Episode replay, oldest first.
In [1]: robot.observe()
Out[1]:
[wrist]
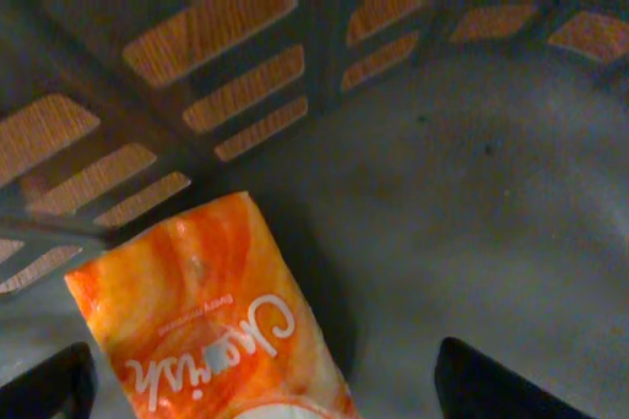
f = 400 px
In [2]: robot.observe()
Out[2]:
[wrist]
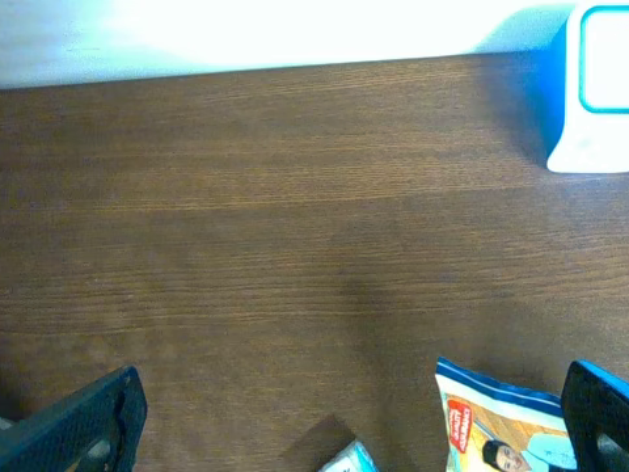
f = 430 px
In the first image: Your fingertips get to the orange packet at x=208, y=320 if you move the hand 1.3 cm to the left, 1.4 cm up and 0.1 cm back.
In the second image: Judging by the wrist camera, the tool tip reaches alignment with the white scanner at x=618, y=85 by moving up.
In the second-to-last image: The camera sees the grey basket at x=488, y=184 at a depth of 11.7 cm.
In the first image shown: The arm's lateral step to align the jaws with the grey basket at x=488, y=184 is 6.6 cm to the right.
